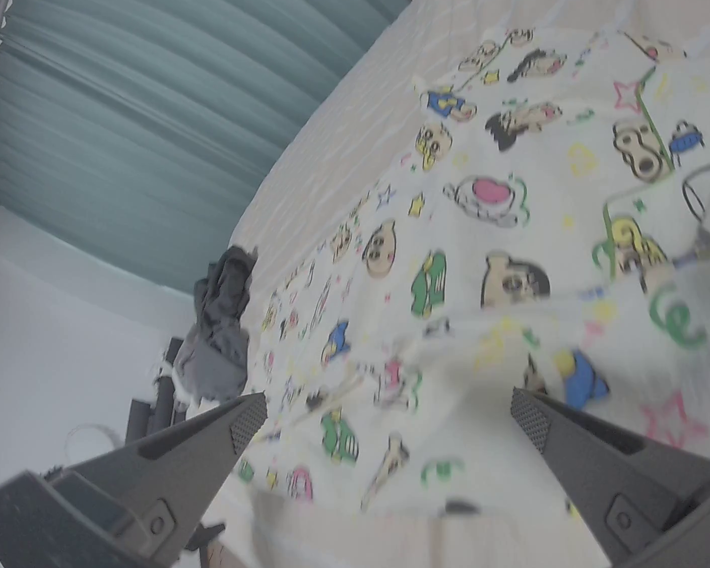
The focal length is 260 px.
Let me know the depth of point 401,485. Measure in meters. Reply in plain English.
=> Somewhere near 0.116m.
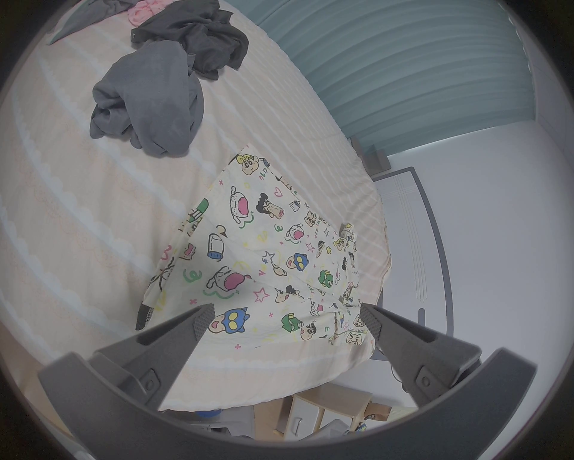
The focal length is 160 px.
Let me know the depth of point 356,101. Measure in meters. Reply in plain English.
=> Somewhere near 1.044m.
